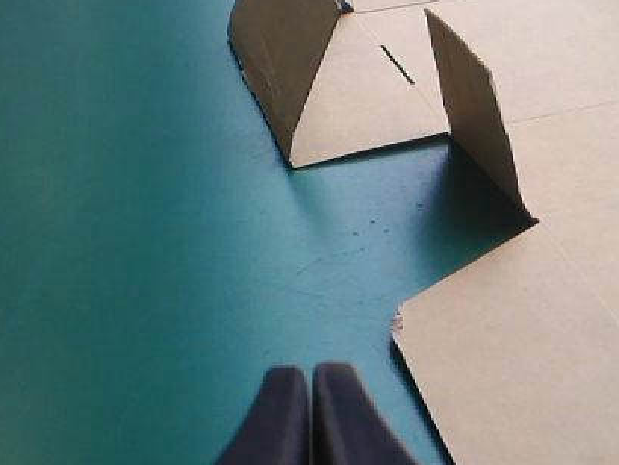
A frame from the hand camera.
**What's the depth of the surface at (513, 28) in this frame? Reply in plain English.**
Close to 22 inches.

**What's the depth of the surface at (379, 246) in this frame? Reply in plain English.**
Close to 16 inches.

**What's the depth of the surface at (144, 0) in this frame? Reply in plain English.**
Close to 24 inches.

**What's the depth of the surface at (492, 312) in this frame? Reply in plain English.**
Close to 14 inches.

